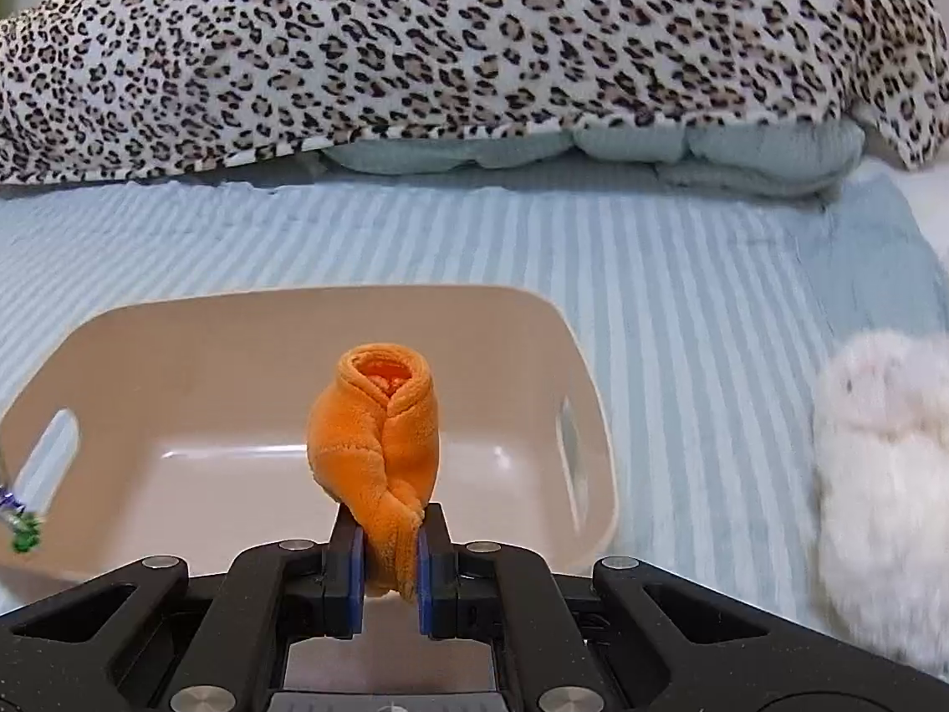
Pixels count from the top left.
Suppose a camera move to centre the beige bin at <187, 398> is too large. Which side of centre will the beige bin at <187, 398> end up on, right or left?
Right.
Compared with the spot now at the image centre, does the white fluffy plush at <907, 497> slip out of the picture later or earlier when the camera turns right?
Later.
